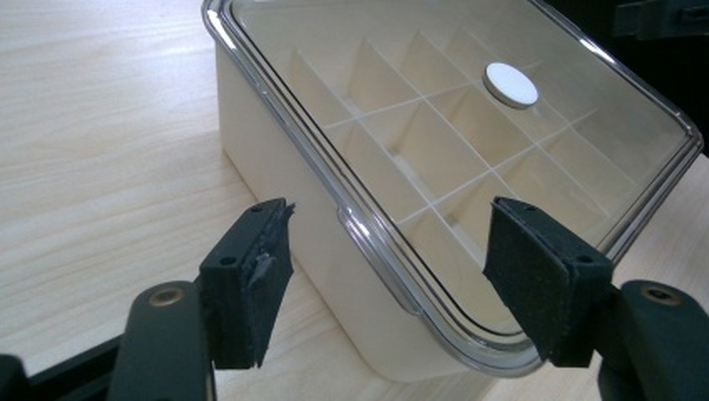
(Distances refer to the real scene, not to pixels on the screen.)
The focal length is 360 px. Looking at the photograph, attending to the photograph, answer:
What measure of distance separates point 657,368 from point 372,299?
0.103 m

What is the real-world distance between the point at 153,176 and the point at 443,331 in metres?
0.169

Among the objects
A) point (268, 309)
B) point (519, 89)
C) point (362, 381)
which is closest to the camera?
point (268, 309)

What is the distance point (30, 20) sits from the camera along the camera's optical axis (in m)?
0.230

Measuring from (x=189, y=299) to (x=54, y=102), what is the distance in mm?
208

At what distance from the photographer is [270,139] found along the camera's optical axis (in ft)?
0.534

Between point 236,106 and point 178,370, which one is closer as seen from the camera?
point 178,370

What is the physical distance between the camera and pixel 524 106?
27.6 centimetres

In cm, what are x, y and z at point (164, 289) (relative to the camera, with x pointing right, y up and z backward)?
(-3.6, -1.7, -6.9)

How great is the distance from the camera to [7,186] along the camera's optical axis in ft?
0.553

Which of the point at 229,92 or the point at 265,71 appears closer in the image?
the point at 265,71

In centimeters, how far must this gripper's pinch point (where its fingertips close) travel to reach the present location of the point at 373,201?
1.8

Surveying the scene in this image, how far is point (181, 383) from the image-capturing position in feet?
0.160

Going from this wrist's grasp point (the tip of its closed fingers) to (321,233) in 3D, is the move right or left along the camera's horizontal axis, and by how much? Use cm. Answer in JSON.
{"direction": "left", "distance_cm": 2.4}

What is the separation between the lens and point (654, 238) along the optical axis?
31.8 cm

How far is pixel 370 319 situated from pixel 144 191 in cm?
13.4

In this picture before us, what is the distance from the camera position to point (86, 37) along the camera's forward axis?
23.6 centimetres

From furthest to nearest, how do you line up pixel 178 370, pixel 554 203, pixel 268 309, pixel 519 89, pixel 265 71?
1. pixel 519 89
2. pixel 554 203
3. pixel 265 71
4. pixel 268 309
5. pixel 178 370

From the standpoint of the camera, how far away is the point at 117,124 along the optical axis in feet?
0.680

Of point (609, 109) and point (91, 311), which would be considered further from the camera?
point (609, 109)

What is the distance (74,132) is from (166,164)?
0.050 m

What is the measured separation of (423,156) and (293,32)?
0.369ft

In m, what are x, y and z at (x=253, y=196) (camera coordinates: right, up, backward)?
(-0.058, 0.003, -0.208)

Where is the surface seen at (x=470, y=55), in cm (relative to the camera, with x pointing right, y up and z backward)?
(10.1, 12.7, -31.6)

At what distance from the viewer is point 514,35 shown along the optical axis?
320 millimetres

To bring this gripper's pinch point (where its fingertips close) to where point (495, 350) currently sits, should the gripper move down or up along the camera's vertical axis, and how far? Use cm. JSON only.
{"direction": "down", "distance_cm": 3.9}

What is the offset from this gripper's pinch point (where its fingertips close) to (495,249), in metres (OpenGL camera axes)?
(0.028, -0.006, 0.017)
